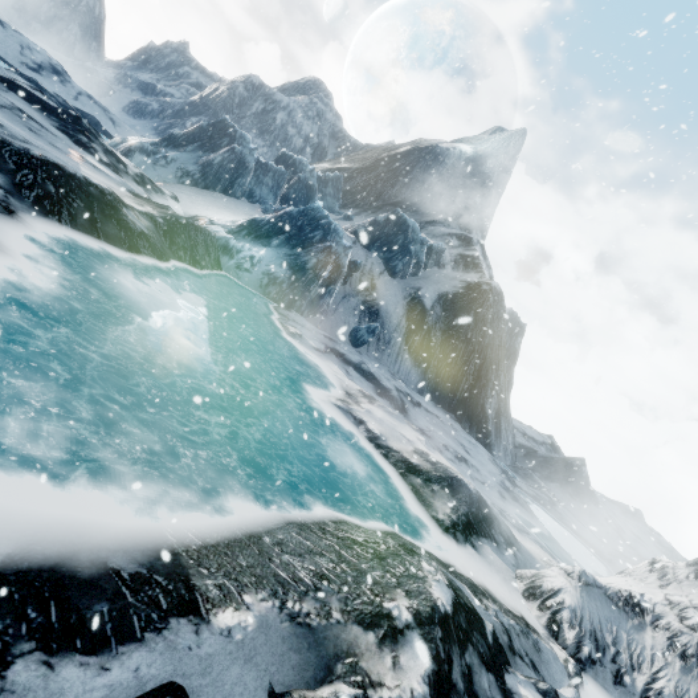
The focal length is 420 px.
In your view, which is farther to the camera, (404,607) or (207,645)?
(404,607)

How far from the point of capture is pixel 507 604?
842 cm

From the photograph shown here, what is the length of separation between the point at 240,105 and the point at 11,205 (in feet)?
250

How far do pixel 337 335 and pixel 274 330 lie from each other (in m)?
8.34

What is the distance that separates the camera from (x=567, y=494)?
3415 centimetres

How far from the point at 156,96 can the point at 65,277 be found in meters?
88.0

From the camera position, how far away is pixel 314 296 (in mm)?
24719

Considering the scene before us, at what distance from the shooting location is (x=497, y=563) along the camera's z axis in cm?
996

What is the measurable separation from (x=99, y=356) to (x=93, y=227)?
19.8 ft

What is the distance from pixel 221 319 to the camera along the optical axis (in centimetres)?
1387

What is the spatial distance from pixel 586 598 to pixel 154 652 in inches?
389

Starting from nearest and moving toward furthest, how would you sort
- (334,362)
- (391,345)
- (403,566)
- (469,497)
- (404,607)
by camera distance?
(404,607) < (403,566) < (469,497) < (334,362) < (391,345)

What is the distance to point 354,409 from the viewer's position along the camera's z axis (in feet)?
43.3

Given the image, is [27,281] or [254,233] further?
[254,233]

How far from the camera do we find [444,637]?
4537 millimetres

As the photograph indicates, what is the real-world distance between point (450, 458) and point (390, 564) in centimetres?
1214

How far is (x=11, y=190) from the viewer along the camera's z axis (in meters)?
9.46

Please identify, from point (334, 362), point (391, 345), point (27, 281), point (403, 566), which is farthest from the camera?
point (391, 345)

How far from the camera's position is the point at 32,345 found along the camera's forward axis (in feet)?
19.9

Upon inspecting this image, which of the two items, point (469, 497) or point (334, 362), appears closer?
point (469, 497)

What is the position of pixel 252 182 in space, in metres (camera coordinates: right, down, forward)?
(-7.95, -13.97, 35.47)

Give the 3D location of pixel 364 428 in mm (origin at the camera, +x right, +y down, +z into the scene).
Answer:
(496, 2277, 12345)

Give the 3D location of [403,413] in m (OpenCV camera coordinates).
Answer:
(2.42, 2.80, 18.50)
